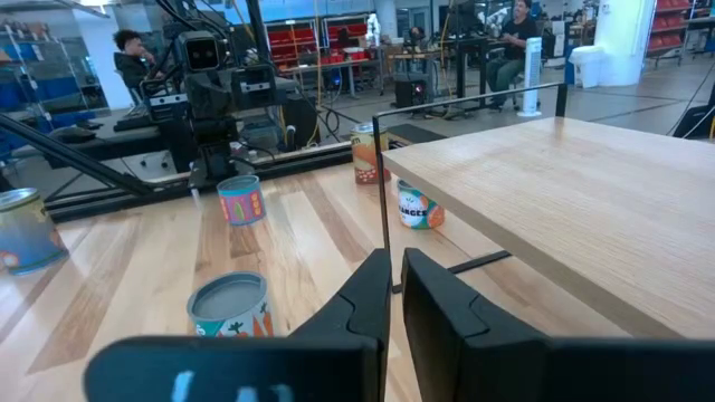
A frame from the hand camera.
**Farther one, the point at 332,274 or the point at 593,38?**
The point at 593,38.

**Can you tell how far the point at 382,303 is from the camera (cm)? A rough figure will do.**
7 cm.

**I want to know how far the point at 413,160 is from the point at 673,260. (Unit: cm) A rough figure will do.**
17 cm.

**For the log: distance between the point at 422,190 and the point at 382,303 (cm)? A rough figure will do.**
18 cm.

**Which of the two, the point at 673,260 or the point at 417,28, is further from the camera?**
The point at 417,28.

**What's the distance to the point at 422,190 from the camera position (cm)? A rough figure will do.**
24 cm.

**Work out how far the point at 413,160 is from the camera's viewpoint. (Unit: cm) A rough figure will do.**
28 cm.

